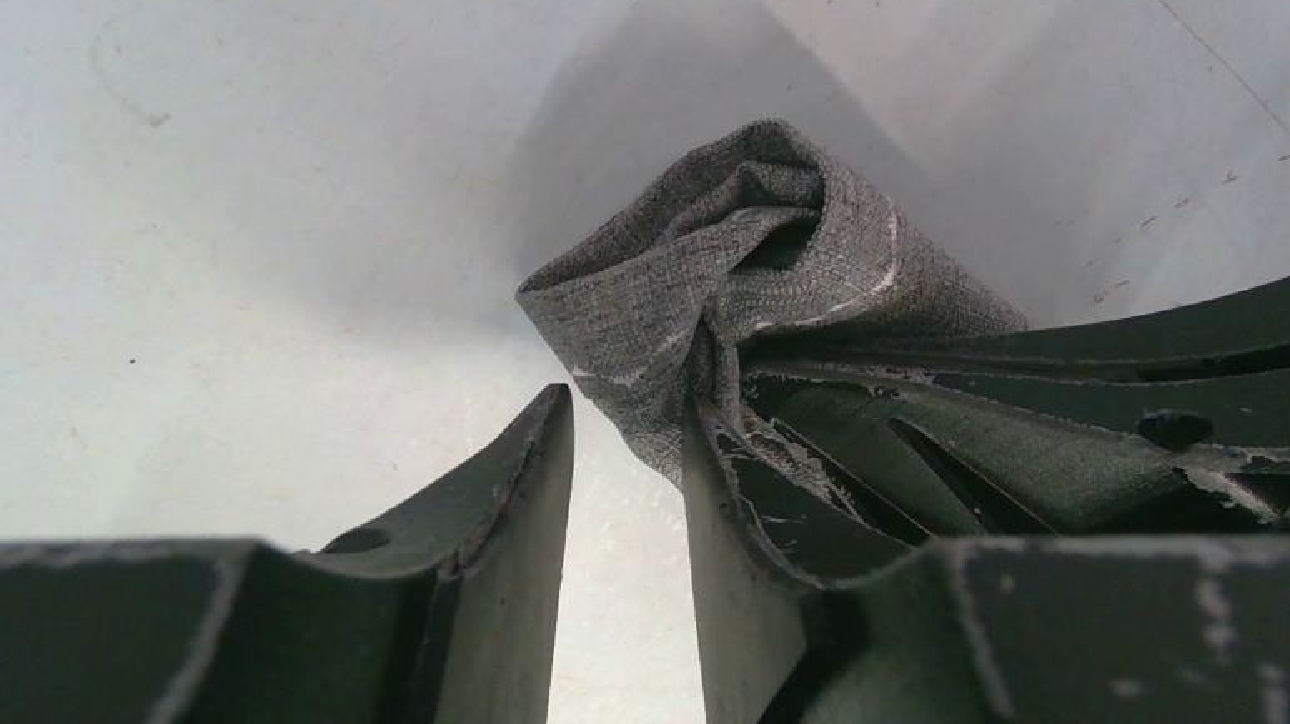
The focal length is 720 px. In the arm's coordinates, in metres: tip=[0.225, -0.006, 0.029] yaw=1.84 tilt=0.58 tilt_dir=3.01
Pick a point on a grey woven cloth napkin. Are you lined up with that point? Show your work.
Grey woven cloth napkin: at (759, 248)
Going straight down, the gripper lands at: (621, 413)
Error right in the picture ~ 0.024 m
Error up in the picture ~ 0.036 m
Picture right, in the arm's axes = (cos(yaw), sin(yaw)) = (cos(1.84), sin(1.84)) = (-0.266, 0.964)
Picture up, in the arm's axes = (-sin(yaw), cos(yaw)) = (-0.964, -0.266)
Move = error right * picture right + error up * picture up = 0.024 * (-0.266, 0.964) + 0.036 * (-0.964, -0.266) = (-0.041, 0.014) m
Goal = tip + move = (0.225, -0.006) + (-0.041, 0.014) = (0.184, 0.008) m
Distance to move = sqrt((-0.041)**2 + 0.014**2) = 0.043 m
Lined up (within 0.02 m)? 0.043 >= 0.02, so no
